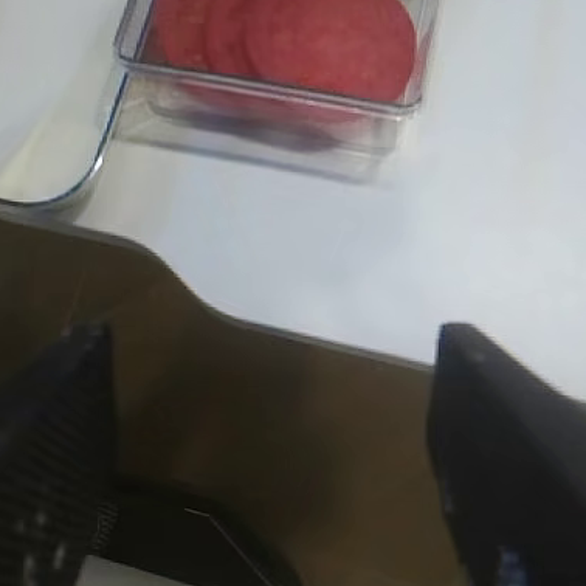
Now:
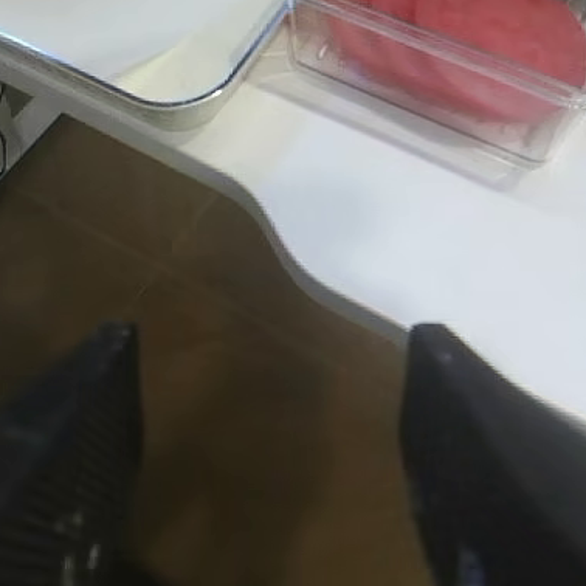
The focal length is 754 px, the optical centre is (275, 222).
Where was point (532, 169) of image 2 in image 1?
[386, 155]
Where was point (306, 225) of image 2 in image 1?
[205, 268]
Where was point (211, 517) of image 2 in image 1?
[221, 426]
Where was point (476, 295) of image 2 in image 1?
[362, 289]
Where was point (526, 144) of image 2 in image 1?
[376, 136]
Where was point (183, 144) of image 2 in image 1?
[74, 220]
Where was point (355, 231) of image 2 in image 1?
[249, 261]
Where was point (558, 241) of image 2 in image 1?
[421, 218]
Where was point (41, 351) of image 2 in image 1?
[19, 327]
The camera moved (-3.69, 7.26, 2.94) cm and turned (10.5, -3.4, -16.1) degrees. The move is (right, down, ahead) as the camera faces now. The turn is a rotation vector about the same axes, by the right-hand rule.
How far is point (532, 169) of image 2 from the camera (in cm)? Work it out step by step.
In image 1: (386, 155)
Lens distortion: small
With the camera's turn undone = (386, 155) rotated by (-10.5, 3.4, 16.1) degrees = (427, 332)
Shift in y = 332 - 169 = 163 px
Pixels from centre = 332 - 222 = 110 px
Depth = (focal length · move down - pixels from centre · move ahead) / shift = (754 · 7.26 - 110 · 2.94) / 163 = (5474.04 - 323.4) / 163 = 5150.64 / 163 = 31.6 cm
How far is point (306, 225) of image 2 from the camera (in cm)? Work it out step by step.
In image 1: (205, 268)
Lens distortion: small
With the camera's turn undone = (205, 268) rotated by (-10.5, 3.4, 16.1) degrees = (218, 392)
Shift in y = 392 - 225 = 167 px
Pixels from centre = 392 - 222 = 170 px
Depth = (focal length · move down - pixels from centre · move ahead) / shift = (754 · 7.26 - 170 · 2.94) / 167 = (5474.04 - 499.8) / 167 = 4974.24 / 167 = 29.8 cm
